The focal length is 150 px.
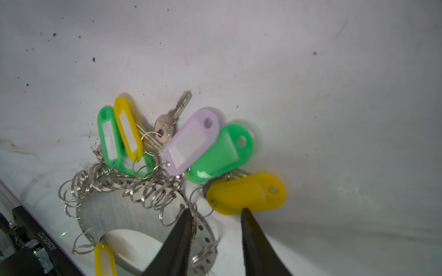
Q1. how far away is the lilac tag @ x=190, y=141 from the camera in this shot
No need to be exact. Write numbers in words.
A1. Four inches.

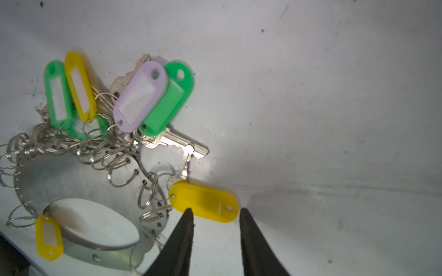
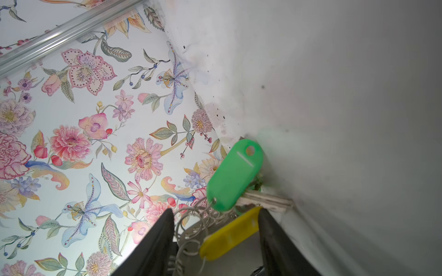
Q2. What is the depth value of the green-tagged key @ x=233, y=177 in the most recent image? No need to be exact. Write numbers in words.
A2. Four inches.

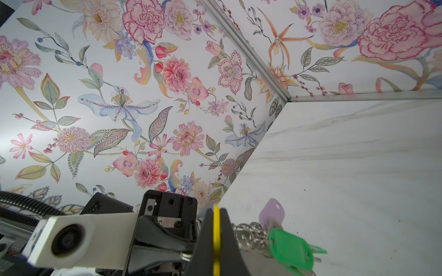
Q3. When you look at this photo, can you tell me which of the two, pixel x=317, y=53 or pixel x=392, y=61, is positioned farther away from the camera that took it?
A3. Pixel x=317, y=53.

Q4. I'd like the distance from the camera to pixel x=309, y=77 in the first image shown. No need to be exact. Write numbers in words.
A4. Three inches.

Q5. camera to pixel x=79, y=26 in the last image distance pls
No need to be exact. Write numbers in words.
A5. Twenty-one inches.

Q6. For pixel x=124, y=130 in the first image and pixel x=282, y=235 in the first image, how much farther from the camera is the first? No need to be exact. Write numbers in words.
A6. One inch.

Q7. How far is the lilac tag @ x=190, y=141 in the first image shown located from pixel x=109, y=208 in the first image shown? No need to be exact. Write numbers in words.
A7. Five inches.

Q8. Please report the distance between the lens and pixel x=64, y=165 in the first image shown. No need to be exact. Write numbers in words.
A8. Seven inches.

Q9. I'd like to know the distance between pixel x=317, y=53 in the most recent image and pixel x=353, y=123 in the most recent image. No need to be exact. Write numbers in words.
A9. Nine inches.

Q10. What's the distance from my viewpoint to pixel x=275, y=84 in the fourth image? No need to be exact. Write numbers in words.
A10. Thirty inches.

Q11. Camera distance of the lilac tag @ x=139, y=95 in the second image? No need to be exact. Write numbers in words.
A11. Four inches.

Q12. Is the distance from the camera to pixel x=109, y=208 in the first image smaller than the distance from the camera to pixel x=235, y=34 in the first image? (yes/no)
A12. No.

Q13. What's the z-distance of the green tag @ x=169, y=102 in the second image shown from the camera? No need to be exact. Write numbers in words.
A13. Four inches.

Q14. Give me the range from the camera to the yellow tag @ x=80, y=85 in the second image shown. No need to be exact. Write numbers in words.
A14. Four inches.

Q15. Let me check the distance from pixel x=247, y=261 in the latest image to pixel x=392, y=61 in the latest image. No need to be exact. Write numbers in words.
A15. Twenty-two inches.

